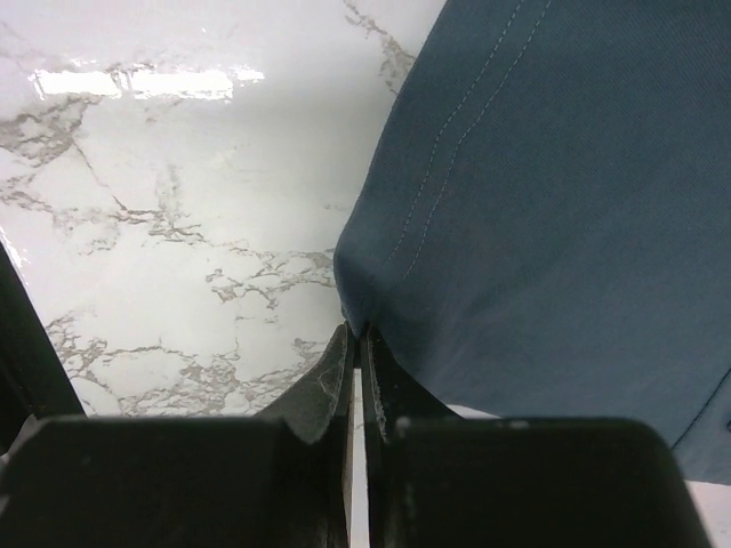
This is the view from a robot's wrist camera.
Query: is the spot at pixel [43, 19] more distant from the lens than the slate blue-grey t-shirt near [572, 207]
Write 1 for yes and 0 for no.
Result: 0
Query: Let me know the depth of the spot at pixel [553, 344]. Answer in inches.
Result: Roughly 6.4in.
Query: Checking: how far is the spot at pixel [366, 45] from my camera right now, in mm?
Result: The camera is 106mm from the spot at pixel [366, 45].
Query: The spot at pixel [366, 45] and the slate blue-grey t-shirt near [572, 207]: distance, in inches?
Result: Roughly 3.0in in a straight line.
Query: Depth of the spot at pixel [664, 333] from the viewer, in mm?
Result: I'd estimate 164mm.
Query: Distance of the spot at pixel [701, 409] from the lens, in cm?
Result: Looks like 18.8cm.
